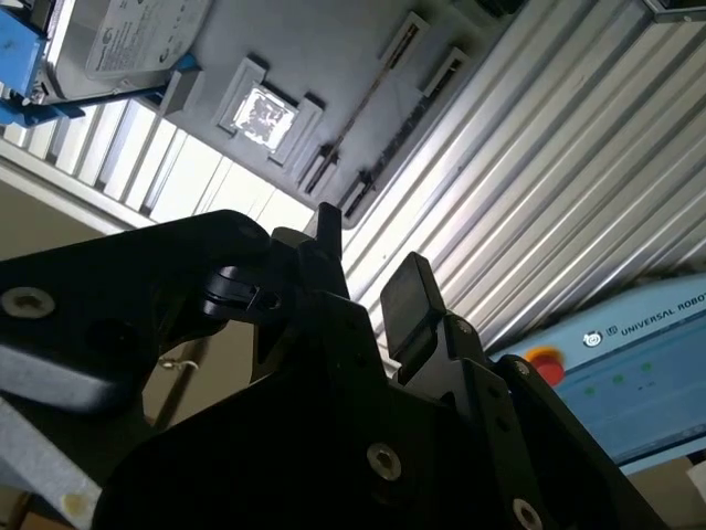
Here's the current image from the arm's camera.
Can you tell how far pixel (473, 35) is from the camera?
29.8 centimetres
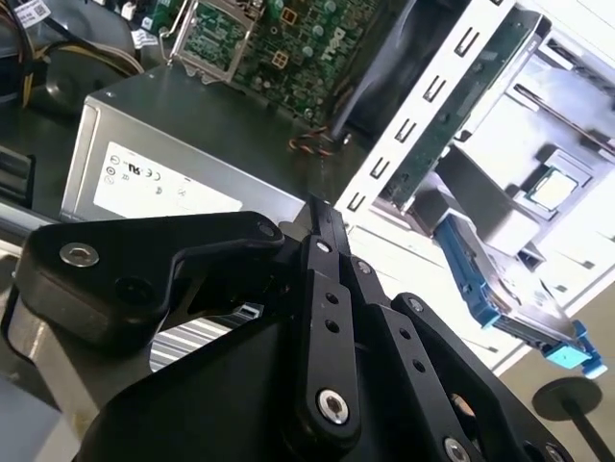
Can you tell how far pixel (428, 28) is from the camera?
17.5 centimetres
